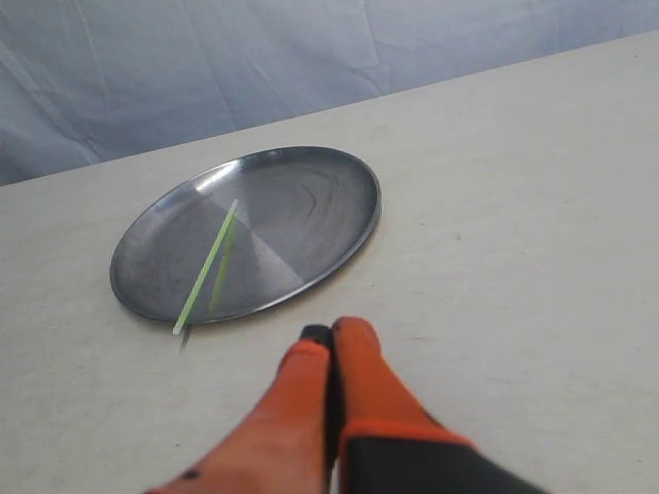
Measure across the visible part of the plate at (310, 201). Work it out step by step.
Real span: about 25.3 cm
Opposite edges: (113, 293), (377, 179)
Span in pixels = sqrt((377 - 113)^2 + (293 - 179)^2) = 288 px
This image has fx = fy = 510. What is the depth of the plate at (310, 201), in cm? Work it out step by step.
Distance from the camera = focal length * real span / span in pixels = 510 * 25.3 / 288 = 44.8 cm
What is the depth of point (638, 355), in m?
0.281
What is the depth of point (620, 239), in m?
0.354
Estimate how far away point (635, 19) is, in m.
0.667
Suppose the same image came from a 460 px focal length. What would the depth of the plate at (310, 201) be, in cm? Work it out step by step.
Distance from the camera = focal length * real span / span in pixels = 460 * 25.3 / 288 = 40.4 cm
